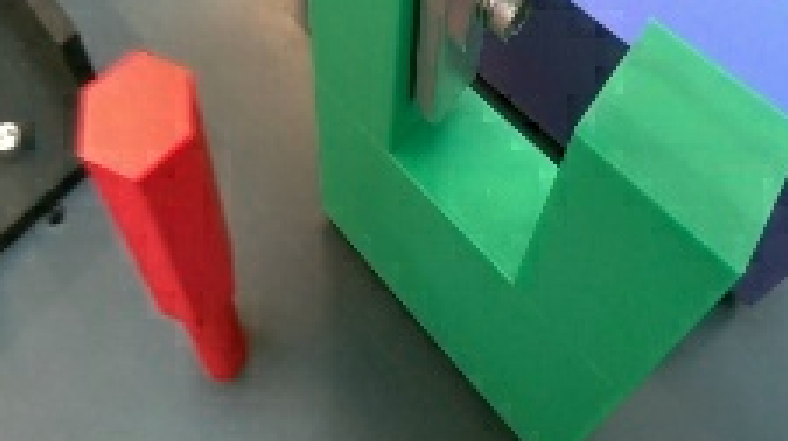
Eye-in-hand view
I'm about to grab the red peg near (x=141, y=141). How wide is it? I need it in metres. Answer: 0.020 metres
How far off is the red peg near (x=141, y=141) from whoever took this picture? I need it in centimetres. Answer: 9.8 centimetres
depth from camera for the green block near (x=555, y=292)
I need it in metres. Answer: 0.126 metres
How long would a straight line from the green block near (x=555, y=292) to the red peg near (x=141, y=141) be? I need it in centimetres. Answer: 9.3 centimetres
